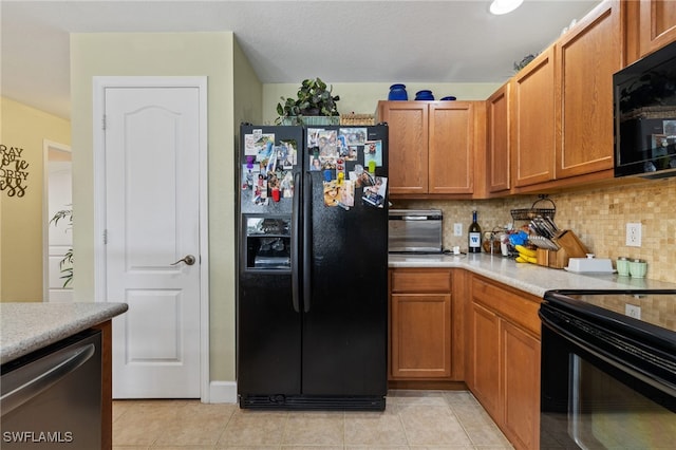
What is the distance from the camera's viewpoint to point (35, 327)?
30.0 inches

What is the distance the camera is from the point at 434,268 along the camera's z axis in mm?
2209

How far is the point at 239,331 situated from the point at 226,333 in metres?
0.20

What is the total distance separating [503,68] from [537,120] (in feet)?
3.33

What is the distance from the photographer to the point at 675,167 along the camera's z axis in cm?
104

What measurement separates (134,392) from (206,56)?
2281 mm

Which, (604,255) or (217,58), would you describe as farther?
(217,58)

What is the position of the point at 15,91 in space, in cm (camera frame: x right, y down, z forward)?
(-312, -129, 311)

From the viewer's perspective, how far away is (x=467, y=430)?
72.2 inches

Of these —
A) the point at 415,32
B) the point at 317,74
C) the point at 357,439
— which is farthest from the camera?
the point at 317,74

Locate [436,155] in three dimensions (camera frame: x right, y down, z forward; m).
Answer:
(0.79, -0.56, 2.58)

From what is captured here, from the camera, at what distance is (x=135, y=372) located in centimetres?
213

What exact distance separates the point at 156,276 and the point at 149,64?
55.4 inches

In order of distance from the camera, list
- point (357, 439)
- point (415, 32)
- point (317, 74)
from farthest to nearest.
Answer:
point (317, 74) > point (415, 32) > point (357, 439)

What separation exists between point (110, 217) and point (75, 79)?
37.1 inches

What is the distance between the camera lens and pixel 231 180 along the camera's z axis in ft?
7.03

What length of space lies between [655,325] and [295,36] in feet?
7.58

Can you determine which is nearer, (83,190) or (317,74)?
(83,190)

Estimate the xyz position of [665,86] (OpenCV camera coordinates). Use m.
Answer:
(1.07, -0.45, 1.05)

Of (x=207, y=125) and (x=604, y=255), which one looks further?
(x=207, y=125)

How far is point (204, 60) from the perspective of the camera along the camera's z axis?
2141mm

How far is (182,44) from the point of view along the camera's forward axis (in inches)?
84.2

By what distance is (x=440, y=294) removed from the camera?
7.23 feet
